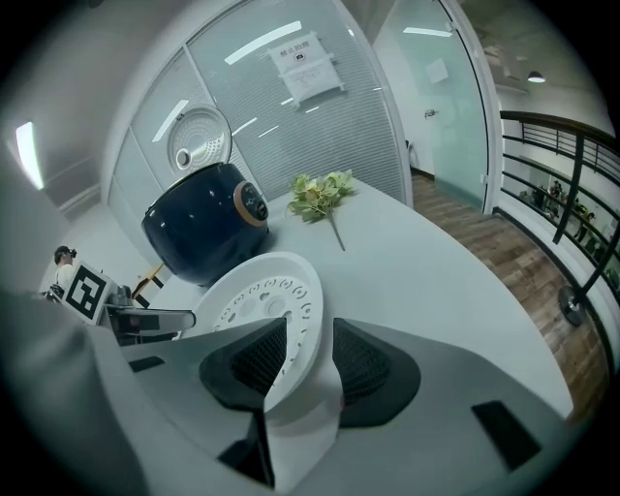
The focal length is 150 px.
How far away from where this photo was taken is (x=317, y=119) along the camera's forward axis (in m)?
0.780

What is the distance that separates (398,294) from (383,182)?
3.649 ft

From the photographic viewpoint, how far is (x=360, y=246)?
22.1 centimetres

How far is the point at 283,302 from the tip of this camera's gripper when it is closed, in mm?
89

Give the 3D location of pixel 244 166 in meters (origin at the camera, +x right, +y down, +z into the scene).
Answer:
(-0.492, -0.627, 1.000)

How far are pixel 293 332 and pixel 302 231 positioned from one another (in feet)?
0.778

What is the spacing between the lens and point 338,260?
219mm

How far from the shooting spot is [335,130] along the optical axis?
2.662 feet

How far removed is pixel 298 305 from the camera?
0.172m

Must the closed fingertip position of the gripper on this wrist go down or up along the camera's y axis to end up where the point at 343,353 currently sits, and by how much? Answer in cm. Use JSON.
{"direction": "down", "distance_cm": 2.4}

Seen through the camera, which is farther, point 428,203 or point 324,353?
point 428,203

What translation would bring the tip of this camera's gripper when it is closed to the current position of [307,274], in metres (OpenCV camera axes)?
(0.006, -0.023, 0.050)

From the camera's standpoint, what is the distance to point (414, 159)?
6.749 feet

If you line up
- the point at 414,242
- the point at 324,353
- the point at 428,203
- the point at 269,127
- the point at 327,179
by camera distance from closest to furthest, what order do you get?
the point at 324,353
the point at 414,242
the point at 327,179
the point at 269,127
the point at 428,203

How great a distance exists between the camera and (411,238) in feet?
0.611

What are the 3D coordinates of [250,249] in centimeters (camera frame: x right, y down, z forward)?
(-12.4, 0.6, 30.2)

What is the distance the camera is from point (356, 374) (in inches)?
2.89

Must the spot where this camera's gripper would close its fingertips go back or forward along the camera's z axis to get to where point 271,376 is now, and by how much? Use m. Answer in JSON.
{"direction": "back", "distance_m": 0.026}

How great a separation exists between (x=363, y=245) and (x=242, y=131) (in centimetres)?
117.9

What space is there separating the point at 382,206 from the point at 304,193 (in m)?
0.191

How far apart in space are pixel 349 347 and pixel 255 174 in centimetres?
122.6

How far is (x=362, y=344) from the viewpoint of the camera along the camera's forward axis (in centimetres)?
7.1

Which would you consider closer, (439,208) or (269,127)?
(269,127)

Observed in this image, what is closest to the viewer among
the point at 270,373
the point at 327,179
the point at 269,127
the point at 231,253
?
the point at 270,373

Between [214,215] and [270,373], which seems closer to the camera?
[270,373]

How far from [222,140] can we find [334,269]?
47.8 cm

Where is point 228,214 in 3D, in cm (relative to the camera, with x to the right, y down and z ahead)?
(-14.7, -5.9, 24.7)
